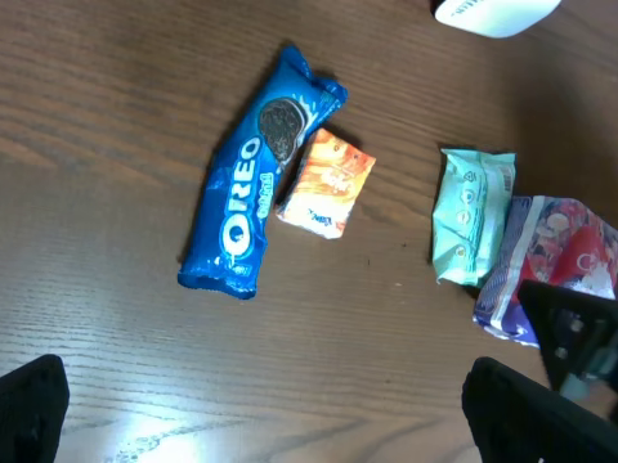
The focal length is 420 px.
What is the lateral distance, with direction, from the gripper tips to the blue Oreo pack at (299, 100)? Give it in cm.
right by 2.6 cm
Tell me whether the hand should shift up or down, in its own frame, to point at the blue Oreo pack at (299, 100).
up
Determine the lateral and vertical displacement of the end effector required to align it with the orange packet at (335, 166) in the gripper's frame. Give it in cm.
right by 5.4 cm, down by 2.1 cm
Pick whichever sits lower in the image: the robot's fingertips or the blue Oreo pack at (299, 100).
the robot's fingertips
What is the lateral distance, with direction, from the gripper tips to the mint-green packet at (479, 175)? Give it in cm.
right by 18.4 cm
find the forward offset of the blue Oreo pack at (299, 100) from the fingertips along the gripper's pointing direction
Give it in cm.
about 24.3 cm
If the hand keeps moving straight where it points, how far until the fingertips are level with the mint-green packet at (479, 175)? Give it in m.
about 0.270 m
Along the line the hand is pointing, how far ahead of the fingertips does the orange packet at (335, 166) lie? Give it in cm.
about 23.3 cm
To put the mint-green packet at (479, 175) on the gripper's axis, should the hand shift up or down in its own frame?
down
